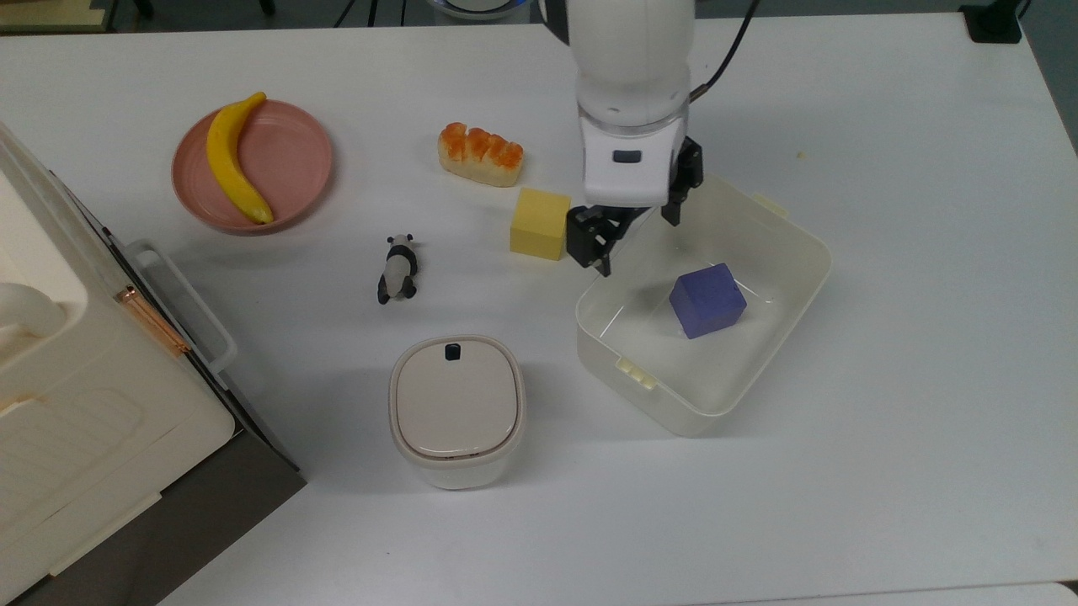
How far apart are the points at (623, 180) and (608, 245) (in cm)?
15.1
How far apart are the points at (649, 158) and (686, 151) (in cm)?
14.4
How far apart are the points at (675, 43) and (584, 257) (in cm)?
23.7
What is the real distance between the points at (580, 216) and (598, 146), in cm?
10.5
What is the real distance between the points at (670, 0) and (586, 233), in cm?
23.4
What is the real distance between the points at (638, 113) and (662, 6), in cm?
8.8
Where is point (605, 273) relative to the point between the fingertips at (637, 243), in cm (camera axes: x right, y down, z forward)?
-3.4, 3.2, -1.9
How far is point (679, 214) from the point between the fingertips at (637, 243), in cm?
5.1
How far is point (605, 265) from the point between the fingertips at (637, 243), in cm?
5.3
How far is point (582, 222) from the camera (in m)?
0.659
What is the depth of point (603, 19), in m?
0.480
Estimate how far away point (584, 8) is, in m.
0.484
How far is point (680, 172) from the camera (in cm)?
73.3
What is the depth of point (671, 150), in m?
0.561
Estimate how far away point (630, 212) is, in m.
0.675
